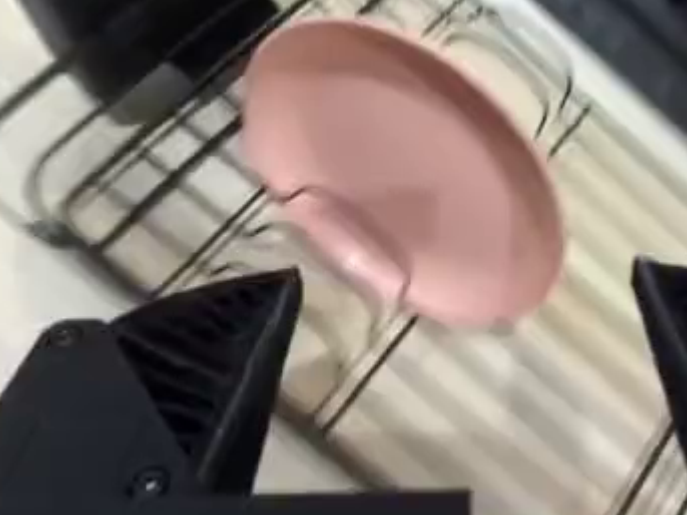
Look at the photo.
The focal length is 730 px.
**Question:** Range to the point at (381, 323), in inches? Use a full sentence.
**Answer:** The distance from the camera to the point at (381, 323) is 17 inches.

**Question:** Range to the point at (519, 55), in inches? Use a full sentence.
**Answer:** The distance from the camera to the point at (519, 55) is 19 inches.

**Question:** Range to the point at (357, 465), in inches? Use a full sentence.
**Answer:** The distance from the camera to the point at (357, 465) is 16 inches.

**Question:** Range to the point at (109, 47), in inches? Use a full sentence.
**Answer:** The distance from the camera to the point at (109, 47) is 14 inches.

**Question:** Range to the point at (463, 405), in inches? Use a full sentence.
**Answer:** The distance from the camera to the point at (463, 405) is 16 inches.

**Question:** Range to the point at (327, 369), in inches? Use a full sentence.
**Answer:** The distance from the camera to the point at (327, 369) is 16 inches.

